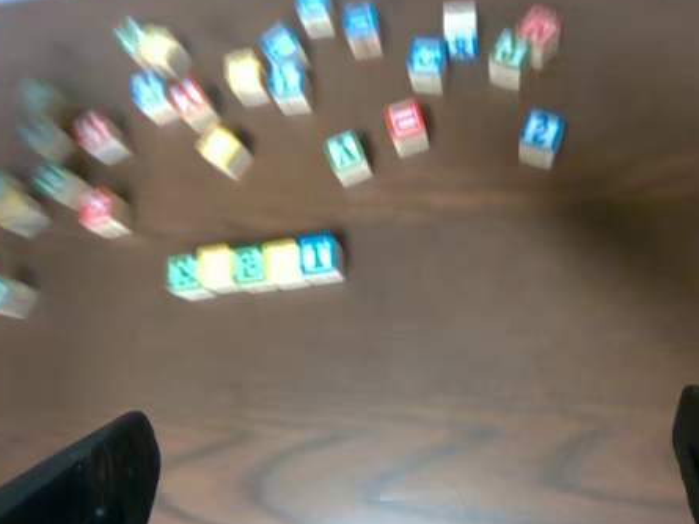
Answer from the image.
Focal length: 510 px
the green block seen at 344,149 left or right of hand - left
fingertip plane to the green block seen at 344,149 - 0.380 m
